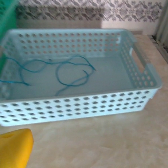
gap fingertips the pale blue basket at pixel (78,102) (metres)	0.142
